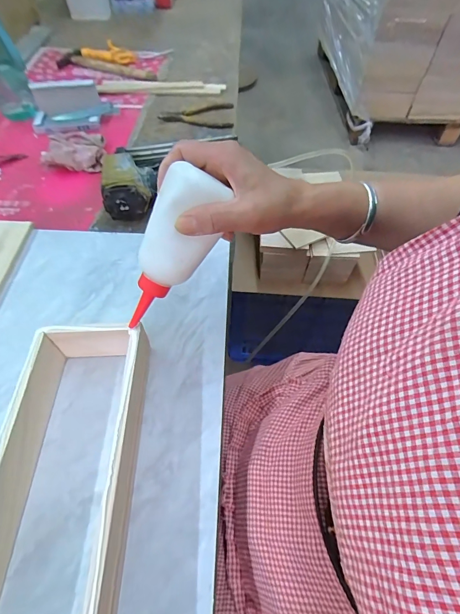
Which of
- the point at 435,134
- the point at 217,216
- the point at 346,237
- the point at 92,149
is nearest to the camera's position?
the point at 217,216

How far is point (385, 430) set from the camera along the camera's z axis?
5.90 inches

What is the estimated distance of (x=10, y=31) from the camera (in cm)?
100.5

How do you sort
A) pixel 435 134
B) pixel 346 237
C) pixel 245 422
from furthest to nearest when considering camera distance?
pixel 435 134
pixel 245 422
pixel 346 237

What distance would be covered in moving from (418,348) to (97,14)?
1440mm

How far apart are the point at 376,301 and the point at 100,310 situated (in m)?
0.33

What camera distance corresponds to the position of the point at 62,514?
11.45 inches

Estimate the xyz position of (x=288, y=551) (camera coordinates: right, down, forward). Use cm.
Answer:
(5.0, 20.7, 28.2)

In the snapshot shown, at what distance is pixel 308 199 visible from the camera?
298mm

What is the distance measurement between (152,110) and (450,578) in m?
0.81

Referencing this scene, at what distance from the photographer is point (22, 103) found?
69.0cm

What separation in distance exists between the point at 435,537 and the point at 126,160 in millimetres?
535

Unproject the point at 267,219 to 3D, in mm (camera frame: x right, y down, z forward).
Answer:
(31, -72, 275)

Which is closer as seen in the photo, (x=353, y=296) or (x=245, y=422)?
(x=245, y=422)

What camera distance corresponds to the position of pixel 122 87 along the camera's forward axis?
2.487 ft

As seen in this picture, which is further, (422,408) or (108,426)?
(108,426)

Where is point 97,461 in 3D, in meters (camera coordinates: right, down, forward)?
(-0.124, 0.145, 0.312)

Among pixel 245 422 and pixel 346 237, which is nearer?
pixel 346 237

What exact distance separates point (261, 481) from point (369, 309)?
219 mm

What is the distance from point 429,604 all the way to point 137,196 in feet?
1.61

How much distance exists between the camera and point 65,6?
1024mm

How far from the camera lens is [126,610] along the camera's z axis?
0.26 meters

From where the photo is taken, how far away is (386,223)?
331 mm
